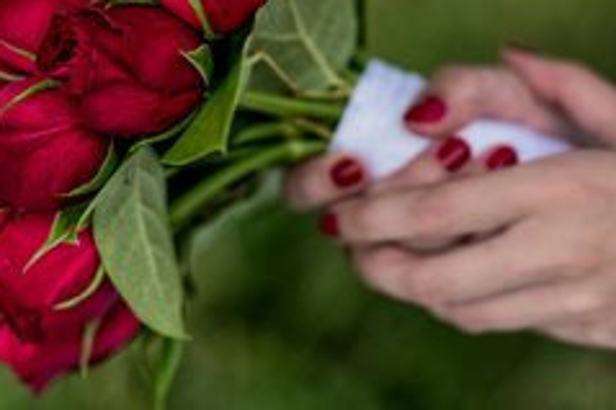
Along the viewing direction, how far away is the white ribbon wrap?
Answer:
67.6 centimeters
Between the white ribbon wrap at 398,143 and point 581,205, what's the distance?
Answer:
8.3 centimeters
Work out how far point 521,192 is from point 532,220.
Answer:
1.0 centimeters
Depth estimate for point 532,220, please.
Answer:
62.8 centimeters
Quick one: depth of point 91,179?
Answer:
56.9 centimeters
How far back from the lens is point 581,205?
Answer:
62.1 centimeters
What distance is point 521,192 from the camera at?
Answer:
62.7 centimeters
